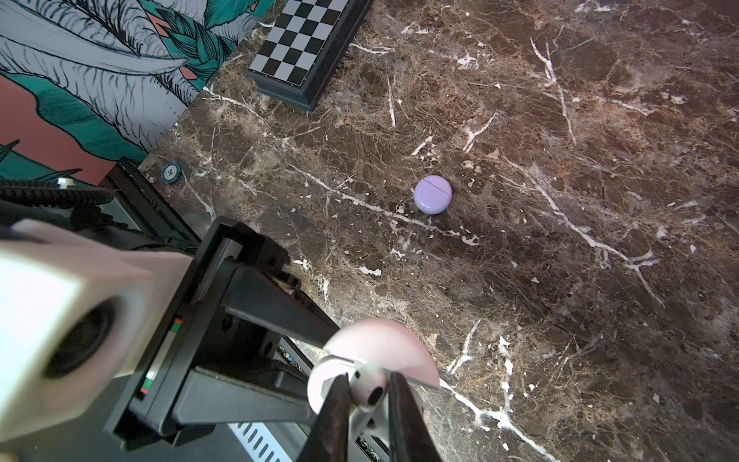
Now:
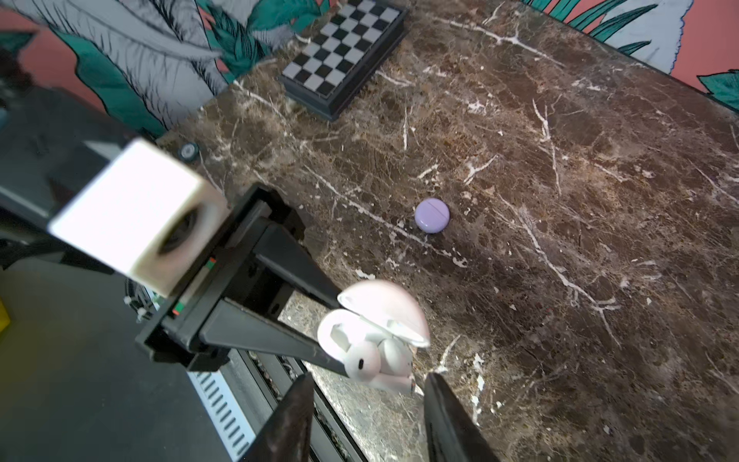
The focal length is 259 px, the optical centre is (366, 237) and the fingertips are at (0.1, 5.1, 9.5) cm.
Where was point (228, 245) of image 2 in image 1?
[194, 299]
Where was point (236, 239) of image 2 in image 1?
[202, 290]
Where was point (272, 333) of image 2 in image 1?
[256, 398]
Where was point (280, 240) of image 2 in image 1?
[253, 282]
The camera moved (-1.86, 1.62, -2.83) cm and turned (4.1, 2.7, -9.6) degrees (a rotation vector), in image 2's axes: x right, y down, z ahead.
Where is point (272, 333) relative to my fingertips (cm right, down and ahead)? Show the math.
In image 1: (256, 398)
Lens distortion: small
With the camera's turn undone = (256, 398) rotated by (-4.1, -2.7, 9.6) degrees = (207, 406)
Shift in y = 406 - 333 = 73 px
Pixels from centre = 406 - 237 = 169 px
Depth = (focal length · move down - pixels from centre · move ahead) / shift = (259 · 1.62 - 169 · (-2.83)) / 73 = (419.58 - (-478.27)) / 73 = 897.85 / 73 = 12.3 cm
Right of the camera ≈ -4.4 cm
Down from the camera ≈ 4.3 cm
From the fingertips = (right, down, depth) - fingertips = (-4.4, 4.3, 12.3) - (0.1, 5.1, 9.5) = (-4.5, -0.8, 2.8) cm
Would closing now pinch that exact spot? no
